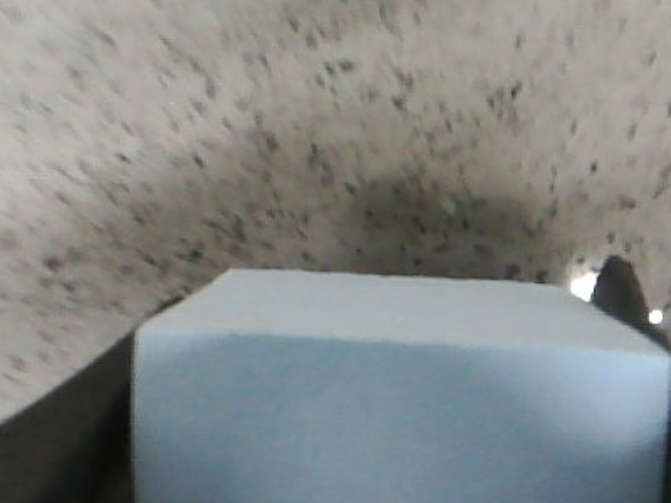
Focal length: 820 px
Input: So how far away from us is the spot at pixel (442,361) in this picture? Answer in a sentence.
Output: The spot at pixel (442,361) appears at a camera distance of 8.7cm.
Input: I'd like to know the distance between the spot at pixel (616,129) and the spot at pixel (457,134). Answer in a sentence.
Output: The Euclidean distance from the spot at pixel (616,129) to the spot at pixel (457,134) measures 3.1cm.
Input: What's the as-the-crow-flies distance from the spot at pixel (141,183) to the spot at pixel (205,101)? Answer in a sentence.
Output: The spot at pixel (141,183) and the spot at pixel (205,101) are 2.0cm apart.
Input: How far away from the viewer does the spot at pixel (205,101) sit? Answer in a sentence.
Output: From the lens, the spot at pixel (205,101) is about 16.3cm away.
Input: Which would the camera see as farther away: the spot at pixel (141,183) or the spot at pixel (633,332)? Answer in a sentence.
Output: Comparing the spot at pixel (141,183) with the spot at pixel (633,332), the object at greater depth is the spot at pixel (141,183).
